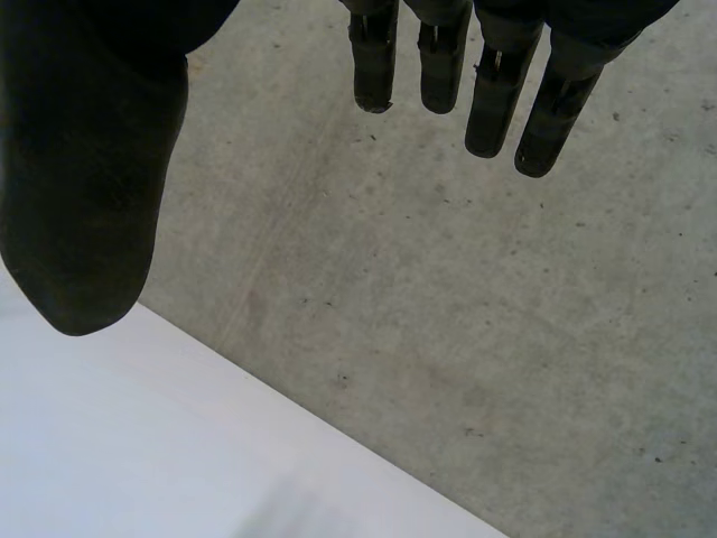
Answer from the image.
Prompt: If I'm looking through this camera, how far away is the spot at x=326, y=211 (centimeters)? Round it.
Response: 69

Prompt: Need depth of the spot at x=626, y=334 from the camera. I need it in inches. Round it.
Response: 24

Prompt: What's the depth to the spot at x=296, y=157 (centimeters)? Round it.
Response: 70

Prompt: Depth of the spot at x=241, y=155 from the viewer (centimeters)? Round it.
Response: 71

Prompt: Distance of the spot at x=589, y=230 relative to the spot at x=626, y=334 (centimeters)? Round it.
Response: 15

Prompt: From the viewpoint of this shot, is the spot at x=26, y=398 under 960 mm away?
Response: Yes

